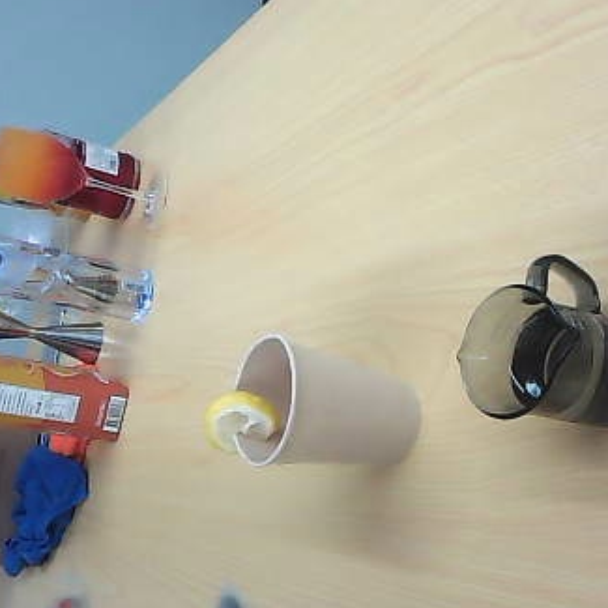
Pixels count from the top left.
Versus the lemon slice, is the paper cup further right or further left in the image?
A. left B. right
-> B
Is the lemon slice too wide to fit between the fingers when they open to 6.6 cm?
A. Yes B. No
-> B
